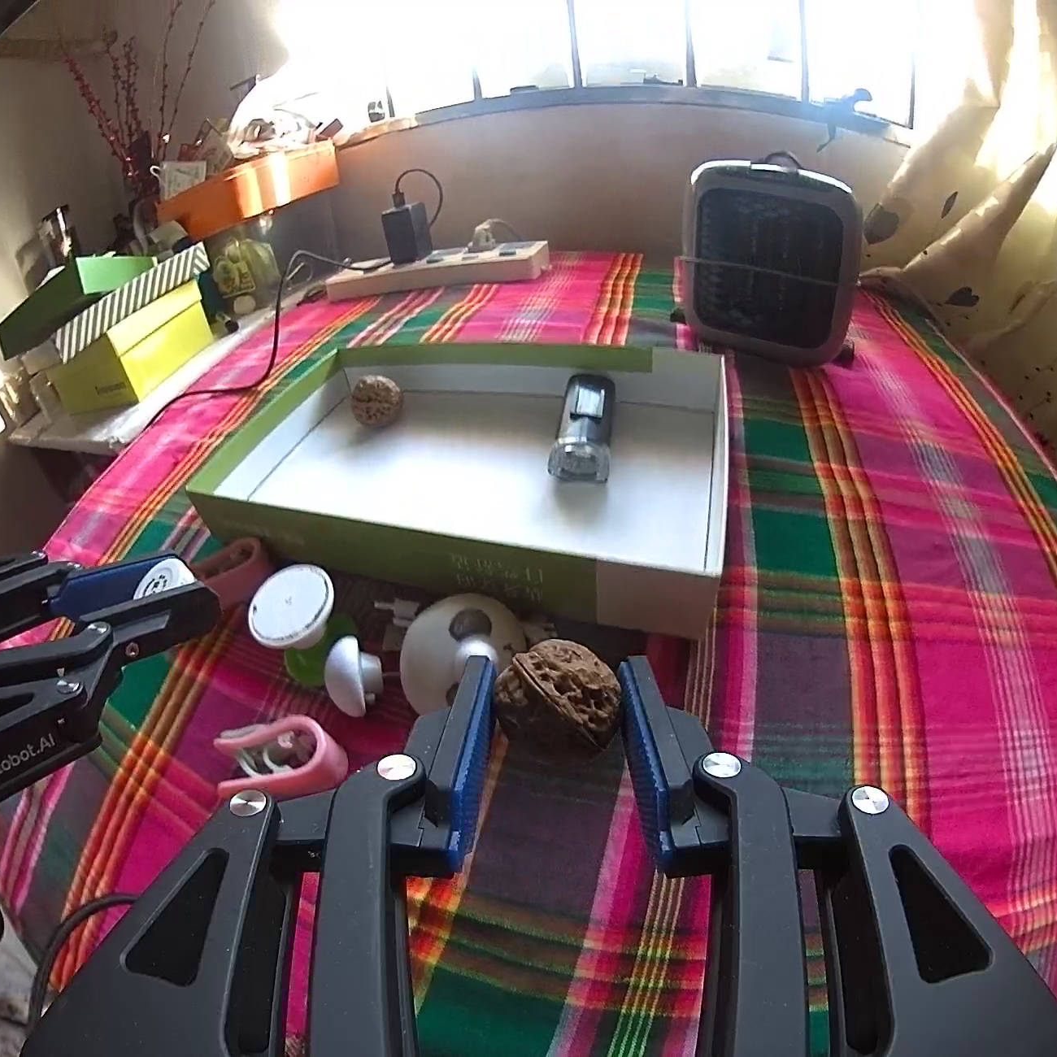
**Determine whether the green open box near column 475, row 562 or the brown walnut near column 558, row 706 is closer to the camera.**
brown walnut

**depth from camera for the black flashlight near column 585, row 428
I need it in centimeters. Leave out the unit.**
21.8

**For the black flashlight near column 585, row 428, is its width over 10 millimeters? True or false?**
True.

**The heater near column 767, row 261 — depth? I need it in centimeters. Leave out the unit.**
25.2

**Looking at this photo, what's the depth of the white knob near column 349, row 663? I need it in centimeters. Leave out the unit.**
14.4

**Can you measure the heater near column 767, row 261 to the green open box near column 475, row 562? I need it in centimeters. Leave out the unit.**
25.5

